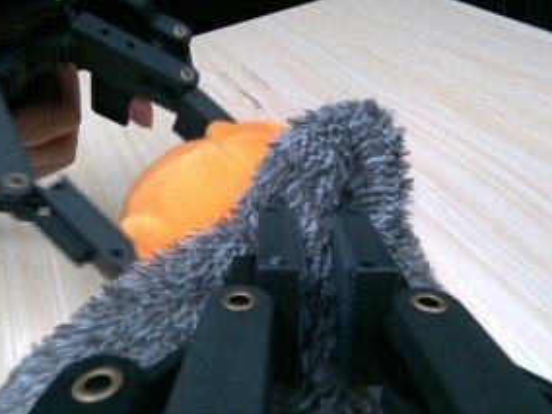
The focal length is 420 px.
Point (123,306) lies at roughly 9.1cm from the camera.
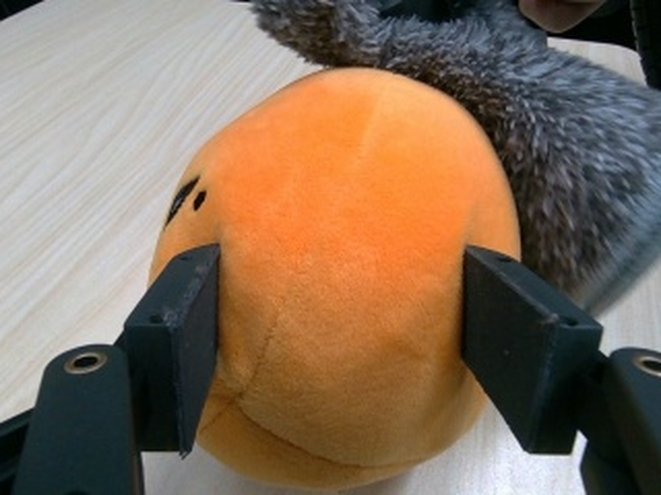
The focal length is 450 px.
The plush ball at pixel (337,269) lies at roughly 8.1cm from the camera.
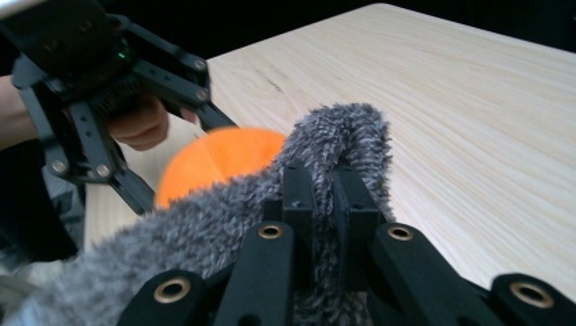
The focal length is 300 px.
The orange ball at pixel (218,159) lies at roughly 13.1cm from the camera.
